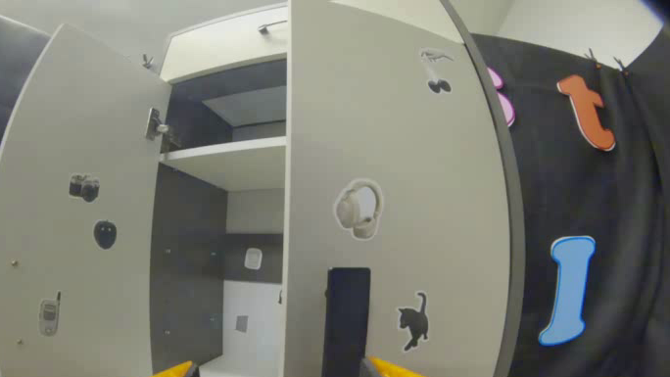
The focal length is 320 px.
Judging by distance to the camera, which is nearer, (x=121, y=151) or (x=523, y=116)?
(x=121, y=151)

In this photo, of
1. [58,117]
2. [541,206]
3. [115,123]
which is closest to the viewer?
[58,117]

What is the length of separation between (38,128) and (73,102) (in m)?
0.063

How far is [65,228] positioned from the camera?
0.235m

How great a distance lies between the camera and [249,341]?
0.628m

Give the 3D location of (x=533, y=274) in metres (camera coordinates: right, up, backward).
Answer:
(0.494, -0.206, -0.629)

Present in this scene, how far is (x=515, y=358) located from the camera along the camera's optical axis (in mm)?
598

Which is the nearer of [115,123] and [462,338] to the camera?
[462,338]

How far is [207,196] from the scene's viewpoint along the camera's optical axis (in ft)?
2.003

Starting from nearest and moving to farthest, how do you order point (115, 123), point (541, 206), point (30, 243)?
point (30, 243) → point (115, 123) → point (541, 206)

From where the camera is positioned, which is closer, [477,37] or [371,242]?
[371,242]

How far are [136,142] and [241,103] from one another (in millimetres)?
273

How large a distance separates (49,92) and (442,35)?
513 mm

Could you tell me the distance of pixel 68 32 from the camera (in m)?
0.228

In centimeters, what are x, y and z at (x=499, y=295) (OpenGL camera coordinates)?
(18.6, -12.1, -29.3)

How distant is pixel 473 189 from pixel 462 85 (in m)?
0.150

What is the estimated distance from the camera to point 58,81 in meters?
0.226

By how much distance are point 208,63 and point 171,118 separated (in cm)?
12.3

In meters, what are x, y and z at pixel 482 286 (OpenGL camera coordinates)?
(0.157, -0.106, -0.286)

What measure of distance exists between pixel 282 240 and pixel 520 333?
655 millimetres

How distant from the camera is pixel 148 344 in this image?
1.109 ft

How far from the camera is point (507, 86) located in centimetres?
71.7

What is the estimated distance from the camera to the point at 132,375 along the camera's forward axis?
286 millimetres
